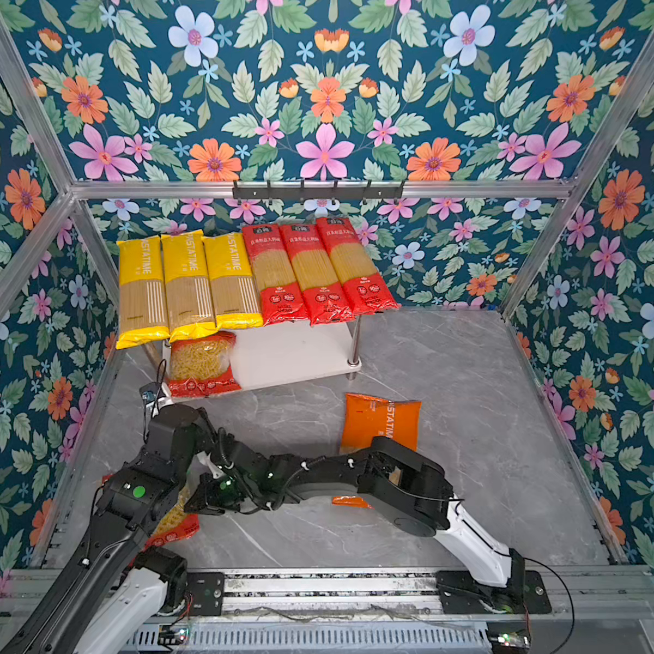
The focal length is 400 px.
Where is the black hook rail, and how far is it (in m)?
(268, 193), 0.936 m
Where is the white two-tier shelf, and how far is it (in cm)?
(265, 357), 102.4 cm
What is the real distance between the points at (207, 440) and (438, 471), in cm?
38.1
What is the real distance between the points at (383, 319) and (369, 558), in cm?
66.1
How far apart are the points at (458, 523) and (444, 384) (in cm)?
53.5
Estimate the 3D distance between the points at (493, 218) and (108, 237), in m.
1.020
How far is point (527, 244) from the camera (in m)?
1.088
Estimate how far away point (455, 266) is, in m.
1.147
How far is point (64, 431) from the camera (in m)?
0.977
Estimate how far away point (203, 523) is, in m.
0.849
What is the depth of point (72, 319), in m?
1.010
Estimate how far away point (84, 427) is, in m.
1.043
